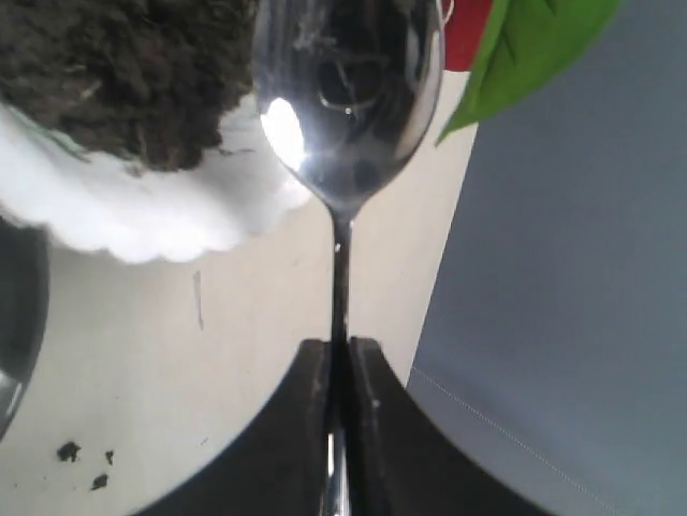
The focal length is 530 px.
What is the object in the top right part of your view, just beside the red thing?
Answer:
A green leaf.
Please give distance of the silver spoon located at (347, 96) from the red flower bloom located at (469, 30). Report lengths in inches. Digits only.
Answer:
10.3
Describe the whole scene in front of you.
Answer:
My dark gripper is at the bottom of the view, holding a shiny spoon that points up the picture. On the left, a dark crumbly mound sits on something white with a scalloped edge, and a few dark crumbs lie on the pale surface below it. At the top right are a green leaf and a bit of something red, with a plain grey area beyond the edge of the pale surface.
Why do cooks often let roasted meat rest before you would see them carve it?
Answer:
Resting helps the meat hold on to its juices when it is cut.
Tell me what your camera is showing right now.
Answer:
A shiny metal spoon is held in a dark gripper above a pale surface, with a dark crumbly heap on something white and a green leaf nearby.
